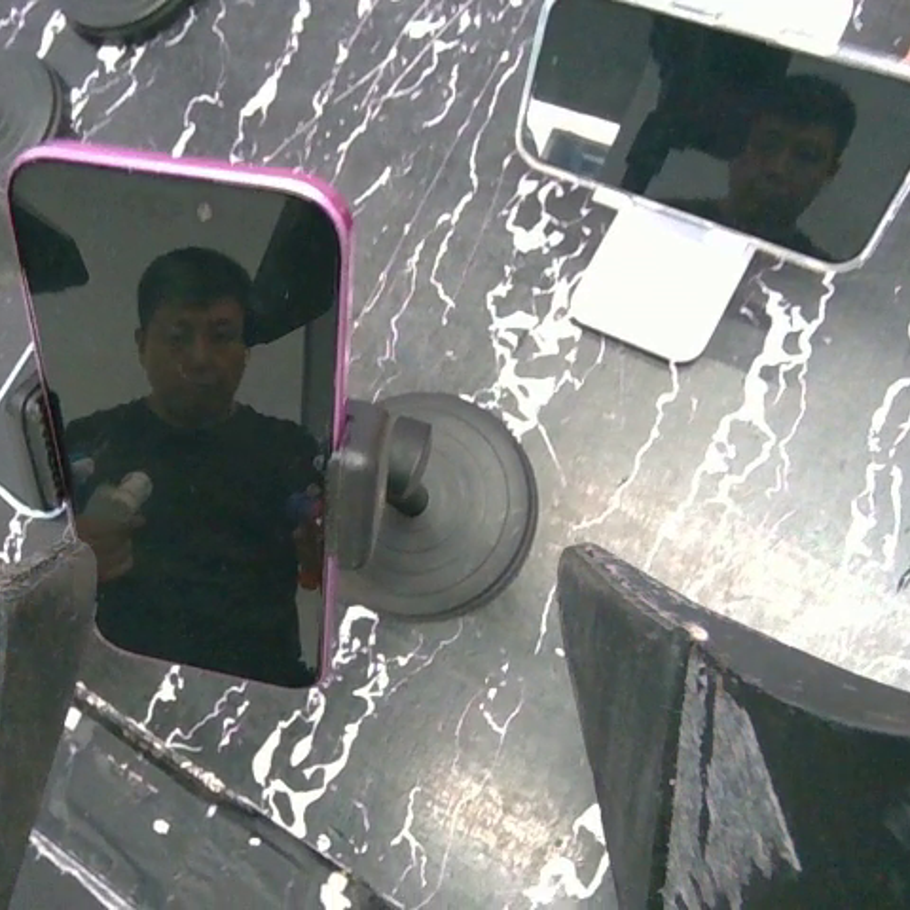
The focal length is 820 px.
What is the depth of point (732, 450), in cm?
37.2
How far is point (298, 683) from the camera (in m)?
0.233
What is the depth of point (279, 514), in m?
0.197
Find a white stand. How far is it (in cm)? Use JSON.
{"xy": [662, 275], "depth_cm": 39.1}
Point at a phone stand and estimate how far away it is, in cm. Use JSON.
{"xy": [455, 548], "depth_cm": 38.0}
